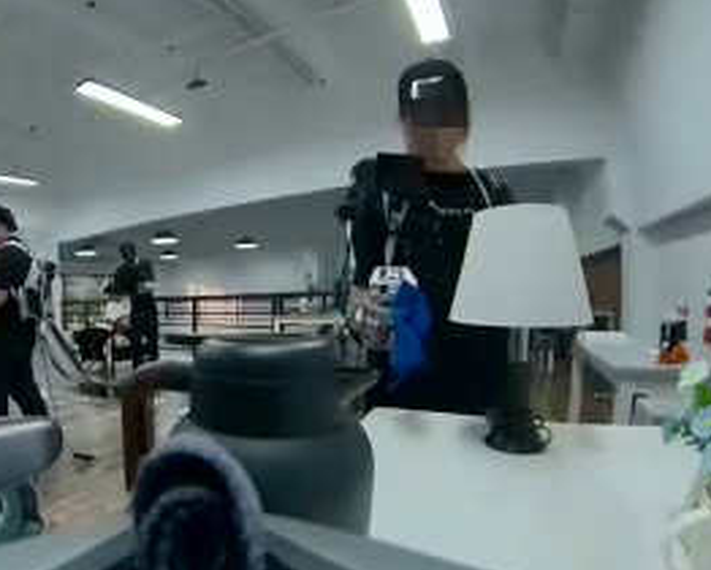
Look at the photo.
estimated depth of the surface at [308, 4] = 3457 mm.
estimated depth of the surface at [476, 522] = 457 mm.
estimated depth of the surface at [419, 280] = 1042 mm.
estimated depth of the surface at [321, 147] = 5144 mm.
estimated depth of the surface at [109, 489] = 1753 mm.
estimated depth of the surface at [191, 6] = 3246 mm.
